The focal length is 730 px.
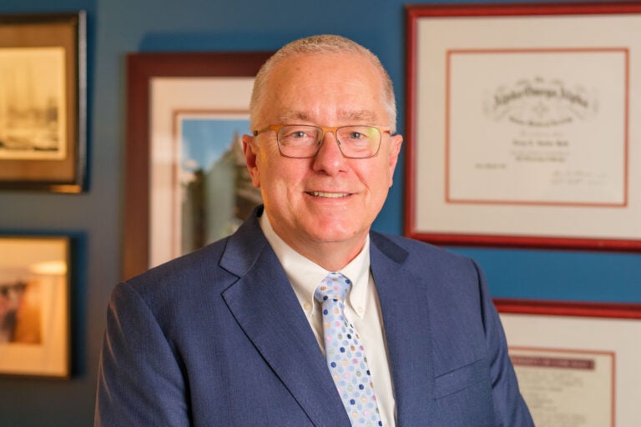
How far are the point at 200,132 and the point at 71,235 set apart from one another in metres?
0.58

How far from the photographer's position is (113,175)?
96.7 inches

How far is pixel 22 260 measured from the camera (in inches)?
97.7

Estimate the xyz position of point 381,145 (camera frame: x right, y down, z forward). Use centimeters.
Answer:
(13, -15, 156)

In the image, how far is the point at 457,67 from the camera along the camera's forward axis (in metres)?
2.26

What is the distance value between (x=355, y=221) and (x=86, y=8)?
1458mm

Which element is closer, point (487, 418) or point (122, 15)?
point (487, 418)

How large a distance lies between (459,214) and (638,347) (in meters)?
0.66

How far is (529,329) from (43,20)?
1869 mm

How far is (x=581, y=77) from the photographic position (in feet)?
7.20

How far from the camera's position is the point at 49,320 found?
247 cm

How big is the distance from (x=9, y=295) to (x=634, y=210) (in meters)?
2.04

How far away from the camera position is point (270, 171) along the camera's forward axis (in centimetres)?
152

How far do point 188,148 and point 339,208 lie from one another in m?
1.04

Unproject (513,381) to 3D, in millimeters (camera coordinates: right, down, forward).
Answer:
(474, 412, 1792)

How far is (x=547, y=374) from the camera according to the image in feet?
7.34

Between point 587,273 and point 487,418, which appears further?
point 587,273

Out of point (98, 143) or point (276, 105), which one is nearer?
point (276, 105)

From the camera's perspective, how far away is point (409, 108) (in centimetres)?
227

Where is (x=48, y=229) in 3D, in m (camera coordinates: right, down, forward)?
(-0.93, 0.06, 2.50)

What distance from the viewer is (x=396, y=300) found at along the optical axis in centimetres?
165
